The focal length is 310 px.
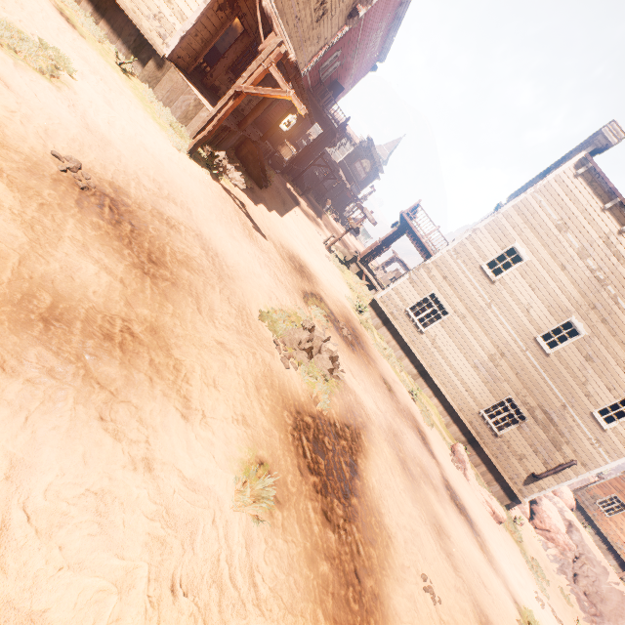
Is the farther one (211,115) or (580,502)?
(580,502)

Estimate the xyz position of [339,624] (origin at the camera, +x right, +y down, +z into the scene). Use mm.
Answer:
(278, 3231, 3236)

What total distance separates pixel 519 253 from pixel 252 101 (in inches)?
571

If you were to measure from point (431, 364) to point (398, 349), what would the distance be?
1.69 metres

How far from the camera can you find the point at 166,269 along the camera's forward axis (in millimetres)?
4562

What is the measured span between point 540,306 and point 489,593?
36.7ft

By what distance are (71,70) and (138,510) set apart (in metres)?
7.38

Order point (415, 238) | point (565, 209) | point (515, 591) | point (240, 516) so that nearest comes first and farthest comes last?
point (240, 516)
point (515, 591)
point (565, 209)
point (415, 238)

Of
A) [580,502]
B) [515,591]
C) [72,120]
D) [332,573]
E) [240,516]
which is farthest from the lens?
[580,502]

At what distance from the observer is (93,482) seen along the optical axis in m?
2.22

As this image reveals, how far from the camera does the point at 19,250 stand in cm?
286

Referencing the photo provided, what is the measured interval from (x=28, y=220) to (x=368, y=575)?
18.7 feet

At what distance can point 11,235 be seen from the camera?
2893mm

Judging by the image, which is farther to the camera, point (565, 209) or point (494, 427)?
point (494, 427)

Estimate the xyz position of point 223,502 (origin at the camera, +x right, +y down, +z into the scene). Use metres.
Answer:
(-0.85, 1.82, 2.99)

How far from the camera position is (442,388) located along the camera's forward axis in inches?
601

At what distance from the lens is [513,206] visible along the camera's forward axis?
1368 centimetres

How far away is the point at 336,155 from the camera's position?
37.2 m

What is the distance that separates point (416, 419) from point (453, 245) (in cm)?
808

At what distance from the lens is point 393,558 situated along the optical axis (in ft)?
15.6

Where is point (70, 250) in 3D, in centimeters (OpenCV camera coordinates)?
(-259, -66, 334)

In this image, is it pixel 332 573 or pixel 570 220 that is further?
pixel 570 220

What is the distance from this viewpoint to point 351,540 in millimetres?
4188
